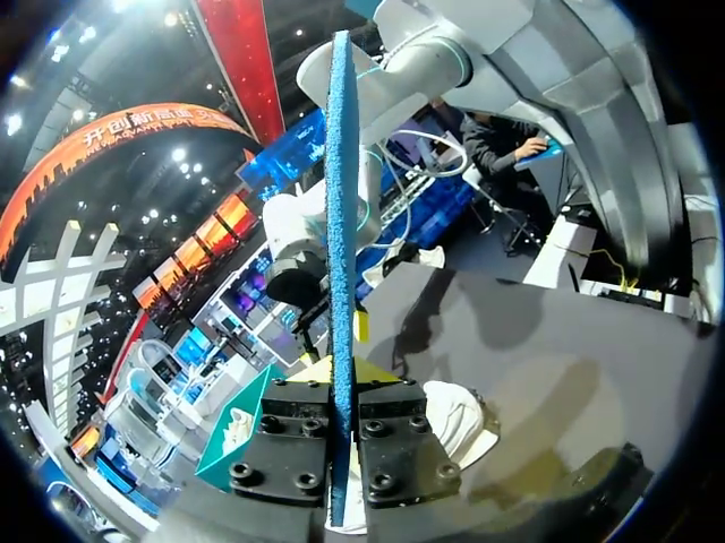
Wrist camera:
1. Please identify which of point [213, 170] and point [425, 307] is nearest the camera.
Point [425, 307].
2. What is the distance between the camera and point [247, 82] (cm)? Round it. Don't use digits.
Two hundred eighty-three centimetres.
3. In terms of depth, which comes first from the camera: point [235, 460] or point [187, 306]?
Point [235, 460].
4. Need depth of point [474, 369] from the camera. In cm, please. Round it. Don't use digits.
Thirty-four centimetres.
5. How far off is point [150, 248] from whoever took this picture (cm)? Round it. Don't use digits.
Four hundred seventy-nine centimetres.
